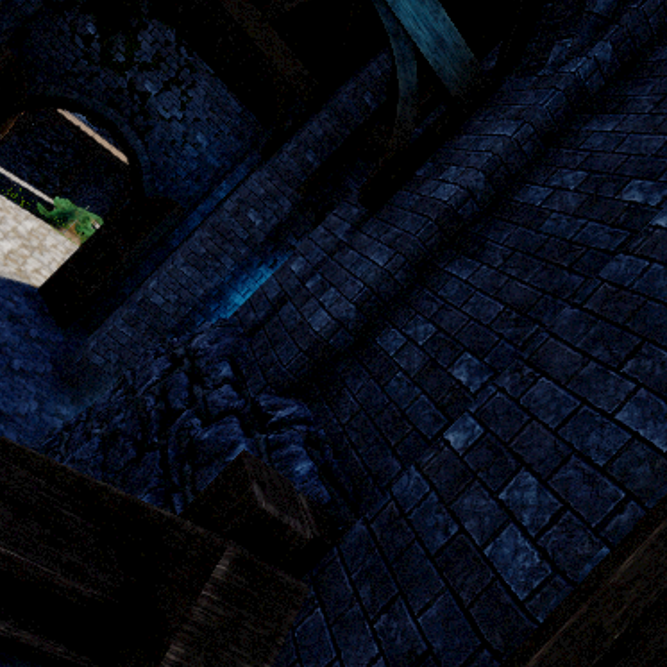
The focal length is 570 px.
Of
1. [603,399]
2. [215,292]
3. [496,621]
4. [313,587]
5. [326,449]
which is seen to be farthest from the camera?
[215,292]

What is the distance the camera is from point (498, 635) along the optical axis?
6.57 ft

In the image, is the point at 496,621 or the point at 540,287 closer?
the point at 496,621

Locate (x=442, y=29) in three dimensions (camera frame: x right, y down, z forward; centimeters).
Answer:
(101, -276, 508)

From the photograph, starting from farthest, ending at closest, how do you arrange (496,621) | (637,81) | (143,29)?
(143,29), (637,81), (496,621)

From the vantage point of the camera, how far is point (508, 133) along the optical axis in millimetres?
4505

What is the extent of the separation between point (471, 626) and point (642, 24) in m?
4.77

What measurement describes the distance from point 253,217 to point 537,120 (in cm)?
673

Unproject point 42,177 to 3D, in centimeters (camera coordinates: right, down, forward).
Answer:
(-1543, -835, 3221)

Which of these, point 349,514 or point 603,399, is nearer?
point 603,399

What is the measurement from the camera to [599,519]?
198cm

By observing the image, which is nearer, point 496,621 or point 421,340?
point 496,621

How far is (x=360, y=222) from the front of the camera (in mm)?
5550

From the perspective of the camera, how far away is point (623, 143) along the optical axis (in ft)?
12.6

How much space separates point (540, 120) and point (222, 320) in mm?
3641

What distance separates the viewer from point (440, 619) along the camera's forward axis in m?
2.19

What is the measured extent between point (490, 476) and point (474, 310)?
5.21 feet

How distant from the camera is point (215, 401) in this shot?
4668 mm

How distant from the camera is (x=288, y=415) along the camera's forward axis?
4329 millimetres

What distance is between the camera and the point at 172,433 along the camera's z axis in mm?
4620

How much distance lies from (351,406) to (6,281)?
10.5 metres

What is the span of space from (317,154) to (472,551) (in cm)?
912

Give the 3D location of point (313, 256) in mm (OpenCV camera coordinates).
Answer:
(-171, -769, 5756)
